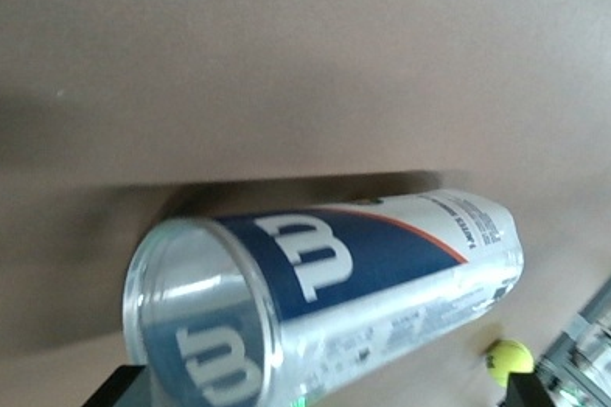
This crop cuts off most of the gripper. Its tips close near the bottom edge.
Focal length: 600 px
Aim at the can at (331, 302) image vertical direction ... Up.
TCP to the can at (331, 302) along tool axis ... 3.1 centimetres.
